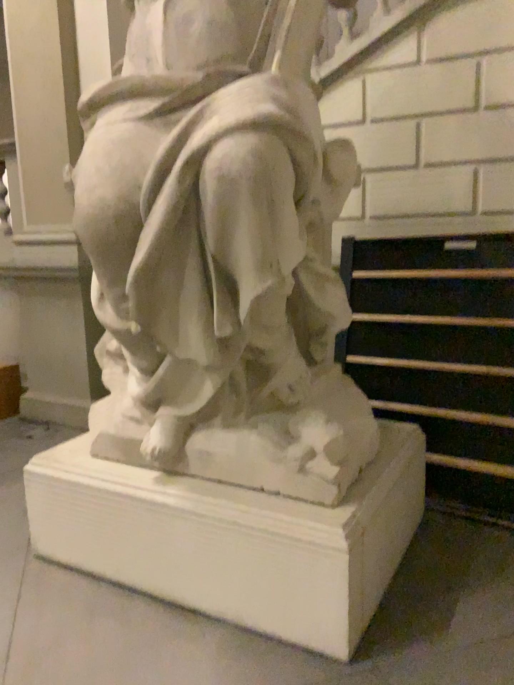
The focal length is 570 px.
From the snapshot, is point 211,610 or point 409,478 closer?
point 211,610

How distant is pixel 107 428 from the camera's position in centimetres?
261

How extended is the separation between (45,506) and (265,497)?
113 centimetres

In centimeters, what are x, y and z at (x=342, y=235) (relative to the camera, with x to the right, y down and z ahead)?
(53, -61, 348)

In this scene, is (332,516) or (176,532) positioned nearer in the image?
(332,516)

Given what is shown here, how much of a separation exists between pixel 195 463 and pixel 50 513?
2.66 ft

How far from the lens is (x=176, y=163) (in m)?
1.79

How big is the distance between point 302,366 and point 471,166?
186cm

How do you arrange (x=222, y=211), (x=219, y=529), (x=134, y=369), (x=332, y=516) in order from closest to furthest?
1. (x=222, y=211)
2. (x=332, y=516)
3. (x=219, y=529)
4. (x=134, y=369)

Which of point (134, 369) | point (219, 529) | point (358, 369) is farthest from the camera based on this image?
point (358, 369)

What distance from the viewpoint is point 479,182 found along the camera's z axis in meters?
3.38

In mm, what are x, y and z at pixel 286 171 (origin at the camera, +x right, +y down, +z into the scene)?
(101, -543, 1892)

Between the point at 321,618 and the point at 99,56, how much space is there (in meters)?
3.94

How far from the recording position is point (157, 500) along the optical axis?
230cm

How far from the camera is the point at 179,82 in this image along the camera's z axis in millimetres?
2174

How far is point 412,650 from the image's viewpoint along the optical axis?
2025 millimetres

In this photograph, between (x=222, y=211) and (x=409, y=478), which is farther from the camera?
(x=409, y=478)

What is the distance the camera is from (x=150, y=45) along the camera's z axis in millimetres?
2303

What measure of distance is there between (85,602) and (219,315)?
1.41m

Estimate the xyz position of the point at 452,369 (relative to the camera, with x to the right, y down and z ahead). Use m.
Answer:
(1.07, 0.19, 3.10)

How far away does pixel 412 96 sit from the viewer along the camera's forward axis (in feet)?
11.4

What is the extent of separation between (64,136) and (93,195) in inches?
109

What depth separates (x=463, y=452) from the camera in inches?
123
